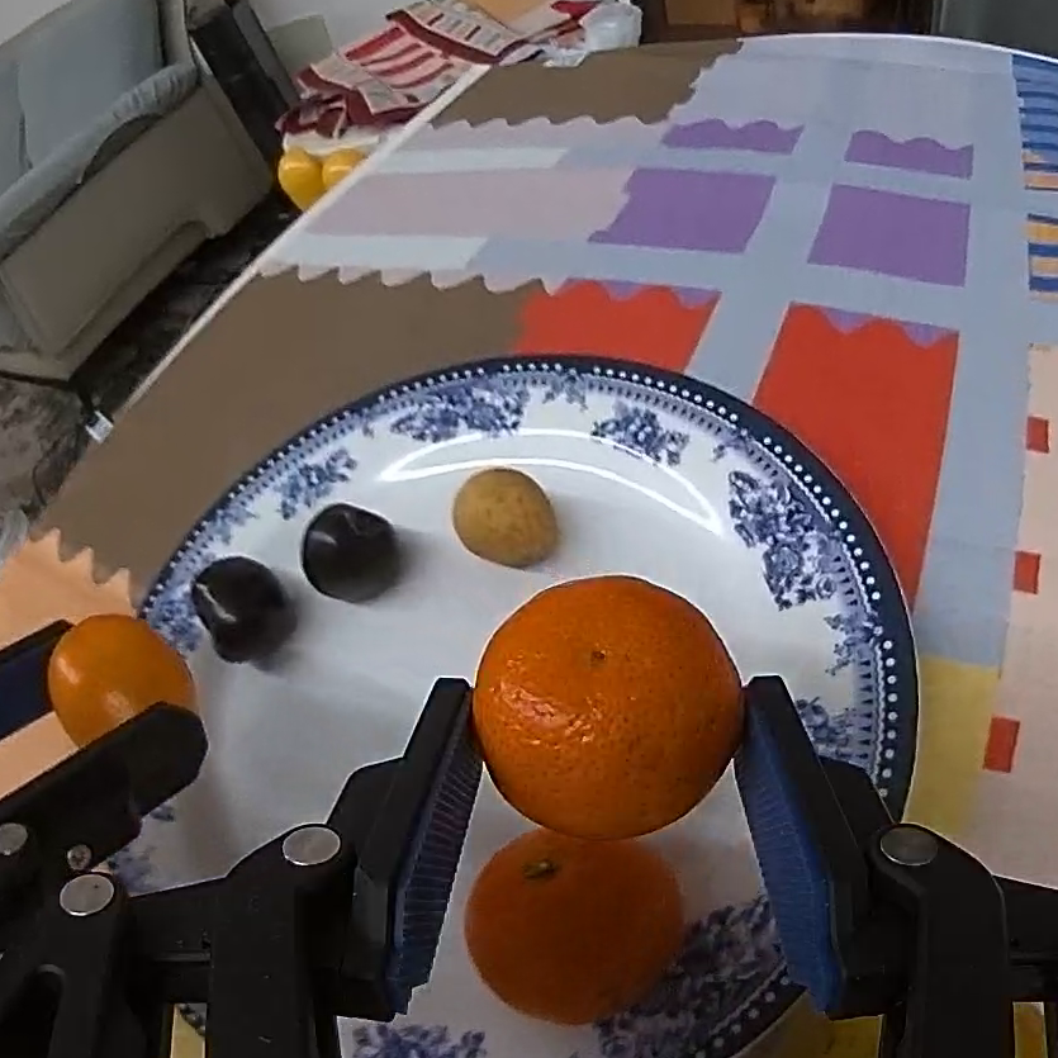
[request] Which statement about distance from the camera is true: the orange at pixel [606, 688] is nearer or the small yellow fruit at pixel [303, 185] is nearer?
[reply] the orange is nearer
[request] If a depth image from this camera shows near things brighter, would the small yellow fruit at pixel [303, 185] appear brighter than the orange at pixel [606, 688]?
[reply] no
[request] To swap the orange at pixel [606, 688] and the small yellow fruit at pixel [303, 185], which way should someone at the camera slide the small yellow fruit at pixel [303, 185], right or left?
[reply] right
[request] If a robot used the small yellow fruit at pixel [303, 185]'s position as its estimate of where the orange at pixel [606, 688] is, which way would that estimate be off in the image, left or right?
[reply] left
